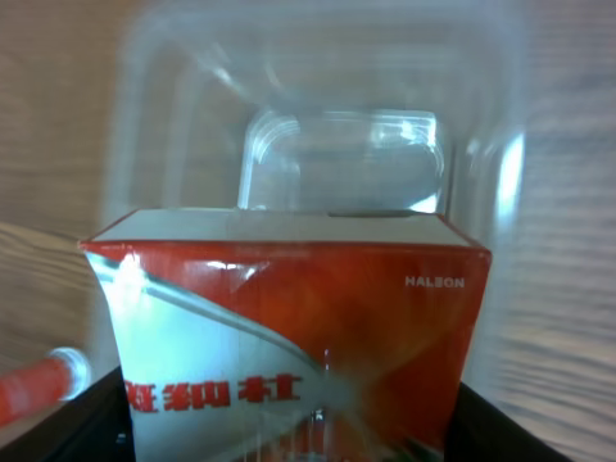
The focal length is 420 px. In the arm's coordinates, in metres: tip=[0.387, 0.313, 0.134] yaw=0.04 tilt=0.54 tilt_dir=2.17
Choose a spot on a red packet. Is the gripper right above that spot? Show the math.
Red packet: at (295, 316)
Spot straight below the gripper: (275, 382)
Error right in the image: about 0.013 m
Error up in the image: about 0.021 m
Image right, in the arm's axes = (cos(yaw), sin(yaw)) = (cos(0.04), sin(0.04)) = (0.999, 0.040)
Image up, in the arm's axes = (-sin(yaw), cos(yaw)) = (-0.040, 0.999)
Move = error right * image right + error up * image up = 0.013 * (0.999, 0.040) + 0.021 * (-0.040, 0.999) = (0.012, 0.021) m
Target = tip + move = (0.387, 0.313) + (0.012, 0.021) = (0.399, 0.334) m
Distance to move = sqrt(0.012^2 + 0.021^2) = 0.024 m
Lined up (within 0.02 m)? 0.024 >= 0.02, so no
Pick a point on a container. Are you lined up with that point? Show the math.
Container: at (307, 107)
Spot straight below the gripper: (275, 382)
Error right in the image: about -0.029 m, after correcting for the viewing angle (in raw pixels, the point is right of the landing spot)
Error up in the image: about 0.109 m
Image right, in the arm's axes = (cos(yaw), sin(yaw)) = (cos(0.04), sin(0.04)) = (0.999, 0.040)
Image up, in the arm's axes = (-sin(yaw), cos(yaw)) = (-0.040, 0.999)
Move = error right * image right + error up * image up = -0.029 * (0.999, 0.040) + 0.109 * (-0.040, 0.999) = (-0.033, 0.108) m
Target = tip + move = (0.387, 0.313) + (-0.033, 0.108) = (0.354, 0.421) m
Distance to move = sqrt((-0.033)^2 + 0.108^2) = 0.113 m
Lined up (within 0.02 m)? 0.113 >= 0.02, so no
